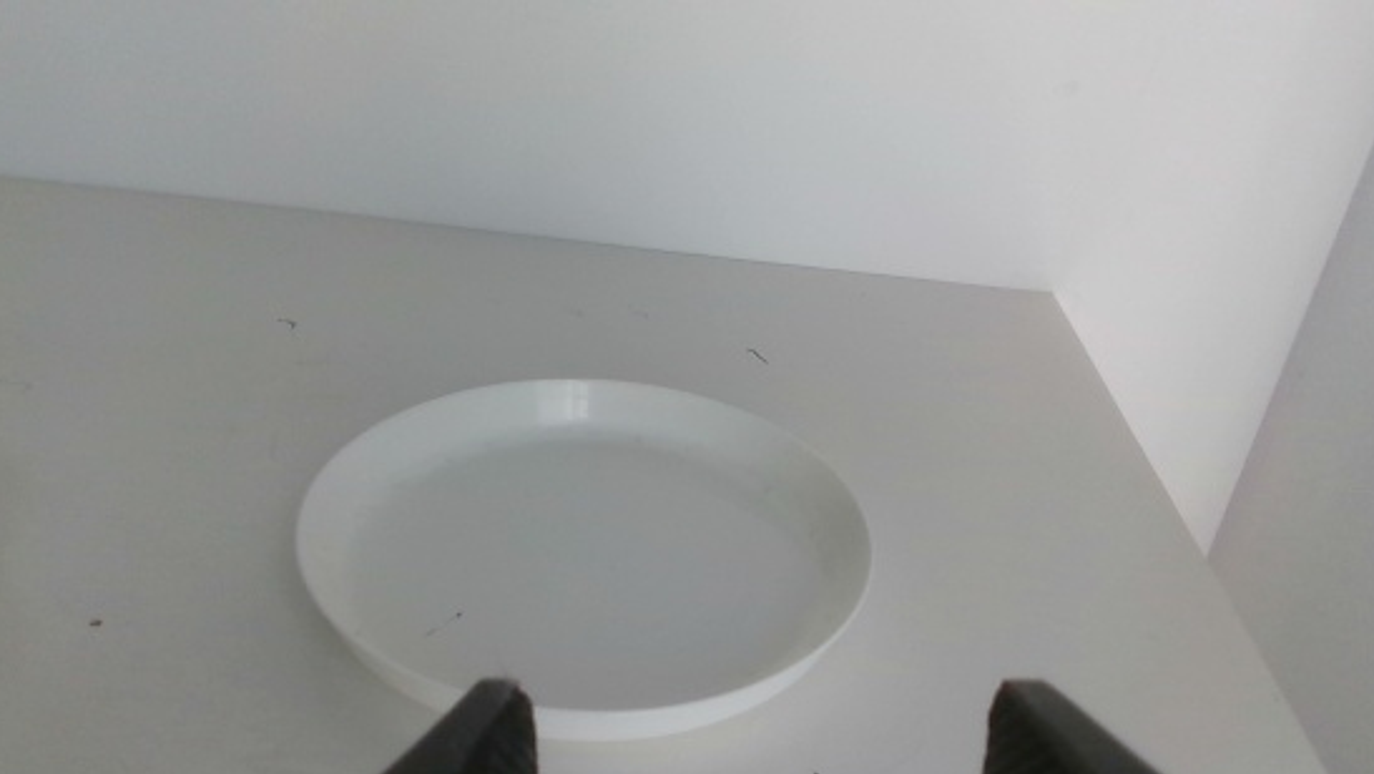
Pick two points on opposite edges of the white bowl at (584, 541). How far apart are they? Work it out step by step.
True span ≈ 18.1 cm
Edge pixels: (297, 560), (870, 560)
Span in the image = 870 - 297 = 573 px
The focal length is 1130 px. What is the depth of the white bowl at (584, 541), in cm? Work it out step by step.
Depth = focal length * true span / span in the image = 1130 * 18.1 / 573 = 35.7 cm
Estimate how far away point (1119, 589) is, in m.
0.40
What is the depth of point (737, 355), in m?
0.54
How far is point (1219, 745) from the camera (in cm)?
34.2
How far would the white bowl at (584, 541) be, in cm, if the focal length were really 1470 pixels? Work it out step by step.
Depth = focal length * true span / span in the image = 1470 * 18.1 / 573 = 46.4 cm
